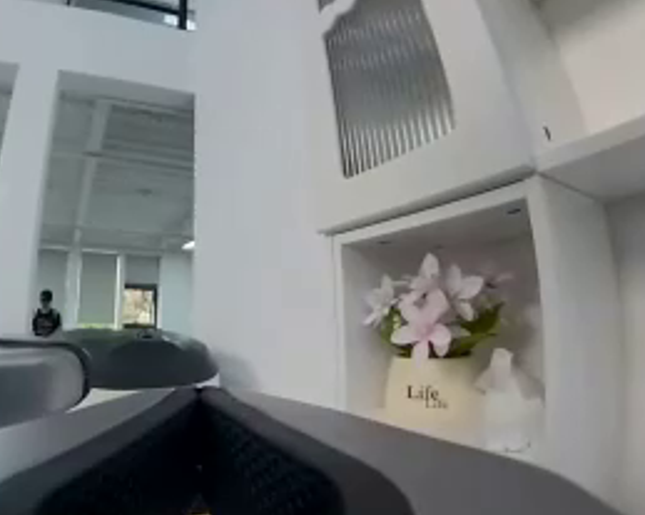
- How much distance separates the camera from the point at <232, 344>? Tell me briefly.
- It's about 134.5 centimeters away.
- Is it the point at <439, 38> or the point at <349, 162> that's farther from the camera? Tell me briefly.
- Probably the point at <349, 162>.
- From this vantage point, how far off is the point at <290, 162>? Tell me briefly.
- The camera is 105.6 centimeters from the point at <290, 162>.
